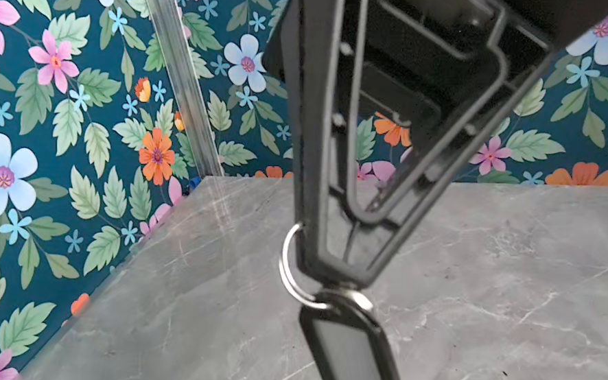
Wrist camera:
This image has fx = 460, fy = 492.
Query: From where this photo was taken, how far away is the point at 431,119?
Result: About 13.7 centimetres from the camera.
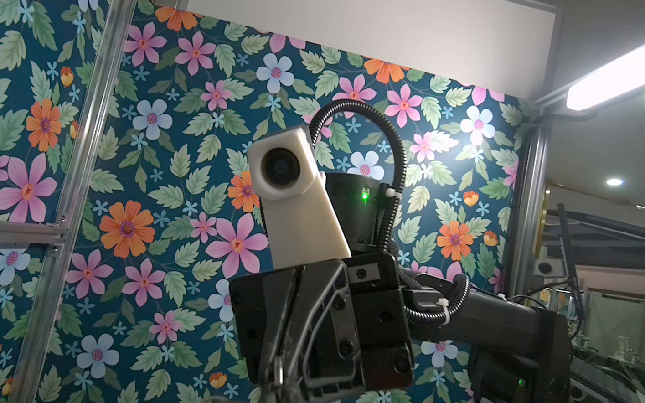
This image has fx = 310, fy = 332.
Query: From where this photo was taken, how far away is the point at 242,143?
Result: About 70.1 centimetres from the camera.
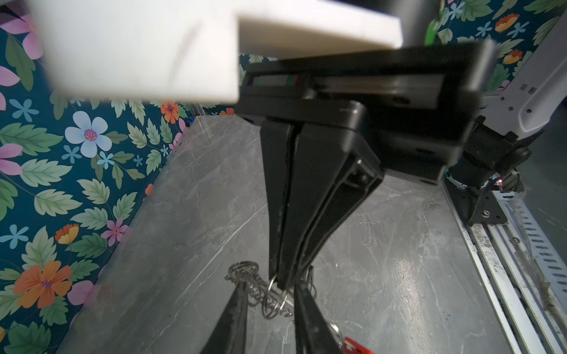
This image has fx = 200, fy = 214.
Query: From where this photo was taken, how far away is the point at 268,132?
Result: About 9.5 centimetres from the camera.
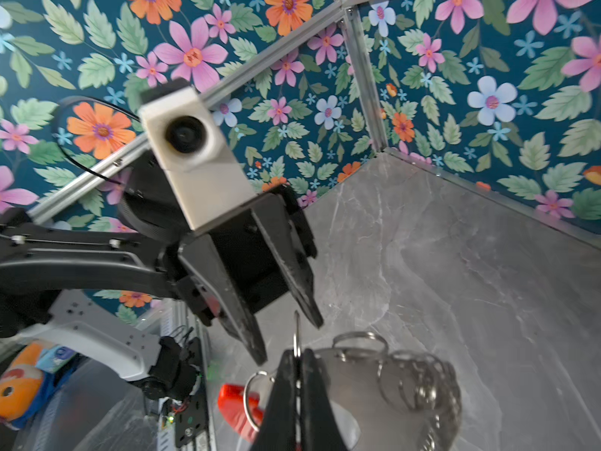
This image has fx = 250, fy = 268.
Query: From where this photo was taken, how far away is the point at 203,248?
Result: About 15.9 centimetres from the camera.
